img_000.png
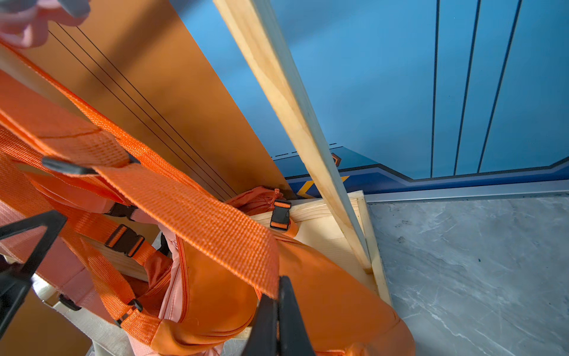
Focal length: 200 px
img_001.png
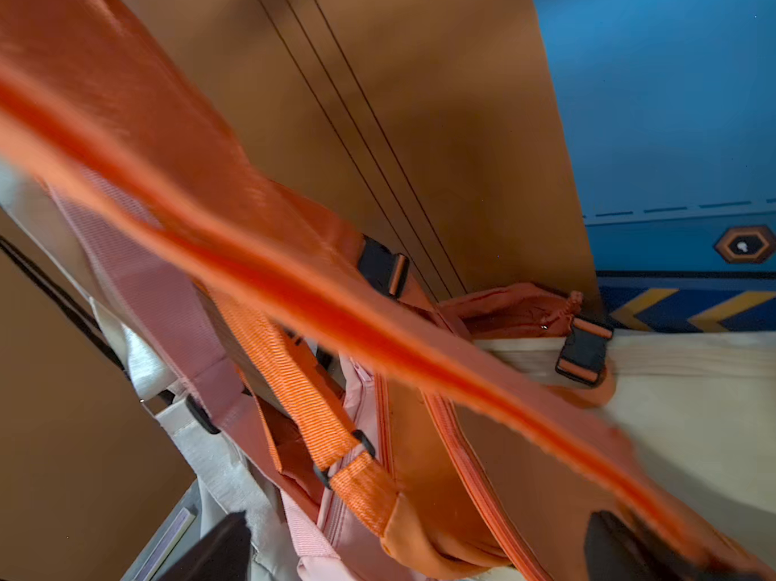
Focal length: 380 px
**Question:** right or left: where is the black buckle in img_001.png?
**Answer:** right

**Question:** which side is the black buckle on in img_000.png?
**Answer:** left

